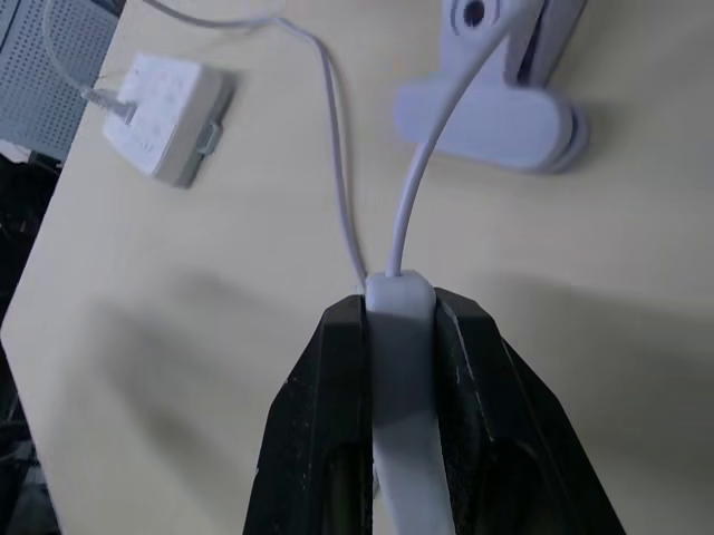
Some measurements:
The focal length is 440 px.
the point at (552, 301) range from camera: 129 mm
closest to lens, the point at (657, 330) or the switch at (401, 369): the switch at (401, 369)
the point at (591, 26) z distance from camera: 144 mm
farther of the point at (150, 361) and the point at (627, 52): the point at (150, 361)
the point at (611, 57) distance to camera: 138 mm
